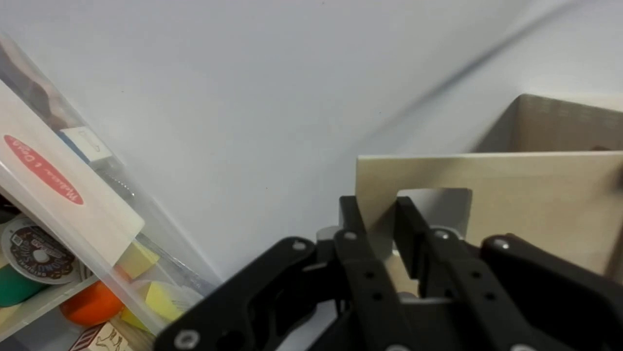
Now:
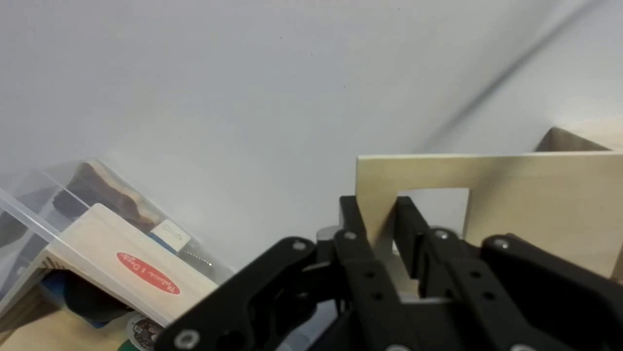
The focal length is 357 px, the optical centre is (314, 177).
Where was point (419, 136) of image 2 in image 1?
[392, 77]
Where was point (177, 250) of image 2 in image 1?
[91, 160]
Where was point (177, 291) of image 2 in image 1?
[79, 201]
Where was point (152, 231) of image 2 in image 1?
[62, 130]
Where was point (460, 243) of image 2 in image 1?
on the gripper
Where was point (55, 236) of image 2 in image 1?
out of view
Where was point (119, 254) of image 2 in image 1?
[7, 137]
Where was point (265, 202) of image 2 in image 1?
[210, 126]
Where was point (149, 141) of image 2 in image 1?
[79, 25]
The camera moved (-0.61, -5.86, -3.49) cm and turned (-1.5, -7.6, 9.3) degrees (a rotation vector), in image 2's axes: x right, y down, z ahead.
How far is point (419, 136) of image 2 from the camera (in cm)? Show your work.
Match in image 1: (392, 77)
Lens distortion: small
Corrected for the turn = (392, 77) rotated by (1.5, 7.6, -9.3) degrees = (425, 47)
Shift in y = 47 - 136 = -89 px
Pixels from centre = 47 - 177 = -130 px
Depth = (focal length · move down - pixels from centre · move ahead) / shift = (357 · (-5.86) - (-130) · (-3.49)) / (-89) = (-2092.02 - 453.7) / (-89) = -2545.72 / (-89) = 28.6 cm
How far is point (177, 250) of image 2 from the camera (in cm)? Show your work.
Match in image 1: (91, 160)
Lens distortion: small
Corrected for the turn = (91, 160) rotated by (1.5, 7.6, -9.3) degrees = (151, 182)
Shift in y = 182 - 250 = -68 px
Pixels from centre = 182 - 177 = 5 px
Depth = (focal length · move down - pixels from centre · move ahead) / shift = (357 · (-5.86) - 5 · (-3.49)) / (-68) = (-2092.02 - (-17.45)) / (-68) = -2074.57 / (-68) = 30.5 cm
